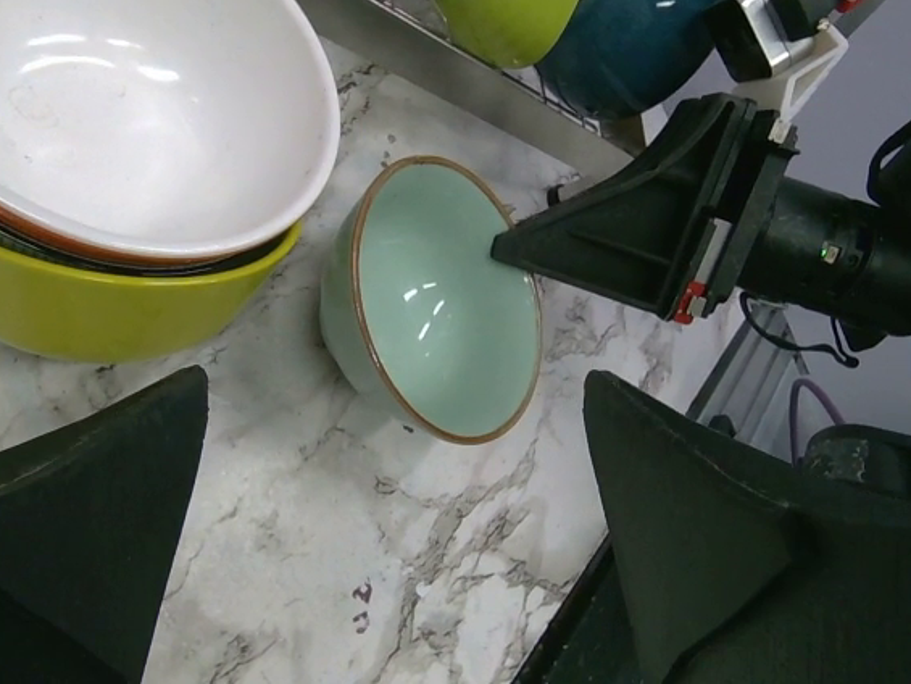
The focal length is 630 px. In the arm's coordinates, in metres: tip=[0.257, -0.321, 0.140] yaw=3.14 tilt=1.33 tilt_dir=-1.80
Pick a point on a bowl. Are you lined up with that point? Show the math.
Bowl: at (429, 325)
Going straight down, the gripper lands at: (183, 445)
Gap right in the image ~ 0.096 m
Gap up in the image ~ 0.061 m
Image right, in the arm's axes = (cos(yaw), sin(yaw)) = (cos(3.14), sin(3.14)) = (-1.000, 0.002)
Image up, in the arm's axes = (-sin(yaw), cos(yaw)) = (-0.002, -1.000)
Move = gap right * image right + gap up * image up = 0.096 * (-1.000, 0.002) + 0.061 * (-0.002, -1.000) = (-0.096, -0.061) m
New position = tip + move = (0.257, -0.321) + (-0.096, -0.061) = (0.161, -0.382) m
Length of the move = sqrt((-0.096)**2 + (-0.061)**2) = 0.114 m
Lined up (within 0.02 m)? 0.114 >= 0.02, so no
